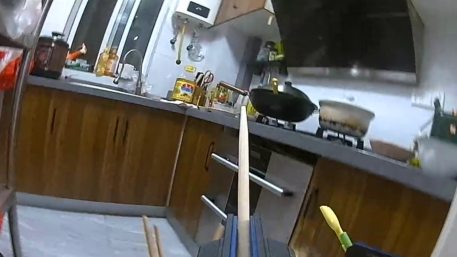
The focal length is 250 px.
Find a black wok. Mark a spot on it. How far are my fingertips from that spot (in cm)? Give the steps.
Where the fingertips would meet: pixel (240, 227), depth ≈ 13.1 cm
Black wok: pixel (285, 102), depth ≈ 116.2 cm
Ahead = object depth − fingertip depth = 116.2 − 13.1 = 103.1 cm
Right of the fingertips ≈ 21.5 cm
Down from the fingertips ≈ -32.5 cm
Total distance = √(ahead² + right² + down²) = √(103.1² + 21.5² + (-32.5)²) = 110.2 cm
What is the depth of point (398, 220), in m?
0.490
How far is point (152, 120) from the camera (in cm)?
145.1
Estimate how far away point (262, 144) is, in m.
0.935
